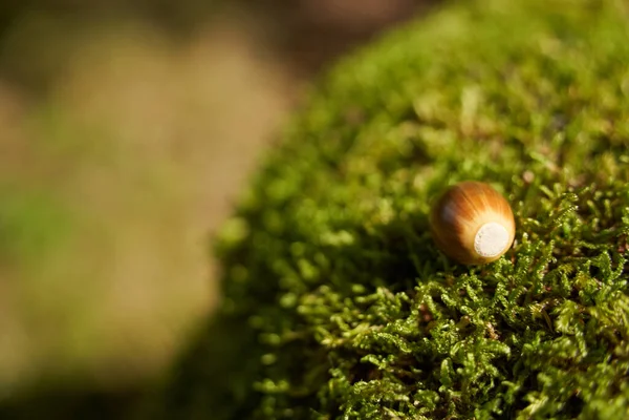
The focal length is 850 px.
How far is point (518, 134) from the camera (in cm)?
20.2
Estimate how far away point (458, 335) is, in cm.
16.6
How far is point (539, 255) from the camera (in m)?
0.169
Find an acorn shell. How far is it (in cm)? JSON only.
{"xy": [473, 223], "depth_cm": 16.5}
